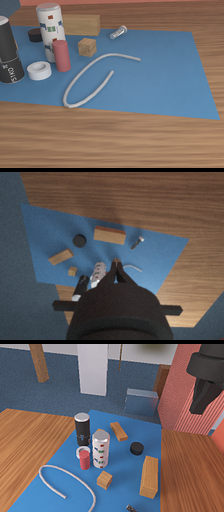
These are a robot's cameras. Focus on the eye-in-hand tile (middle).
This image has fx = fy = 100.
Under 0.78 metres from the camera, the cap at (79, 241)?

yes

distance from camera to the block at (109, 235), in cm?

about 37.0 centimetres

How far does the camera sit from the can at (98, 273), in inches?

about 16.0 inches

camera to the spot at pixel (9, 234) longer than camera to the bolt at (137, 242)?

yes

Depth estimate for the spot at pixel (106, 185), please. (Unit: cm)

about 34.0 centimetres

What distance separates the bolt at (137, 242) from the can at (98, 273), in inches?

about 8.1 inches

